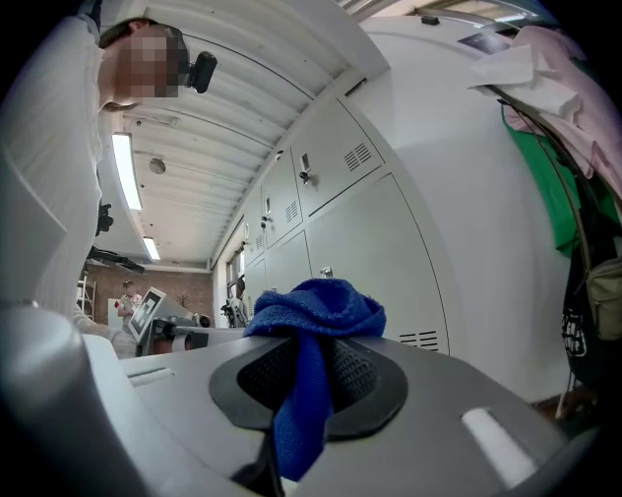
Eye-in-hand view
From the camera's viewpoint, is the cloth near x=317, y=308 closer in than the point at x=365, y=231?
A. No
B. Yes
B.
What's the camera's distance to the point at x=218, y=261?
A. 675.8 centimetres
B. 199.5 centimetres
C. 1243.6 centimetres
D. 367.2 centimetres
D.
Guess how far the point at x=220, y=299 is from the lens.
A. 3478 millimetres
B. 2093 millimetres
A.
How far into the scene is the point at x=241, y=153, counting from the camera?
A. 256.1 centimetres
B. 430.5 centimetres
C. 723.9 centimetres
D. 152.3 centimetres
D.
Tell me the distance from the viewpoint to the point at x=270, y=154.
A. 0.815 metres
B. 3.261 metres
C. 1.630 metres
C.
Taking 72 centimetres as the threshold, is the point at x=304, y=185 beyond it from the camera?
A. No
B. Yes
A.
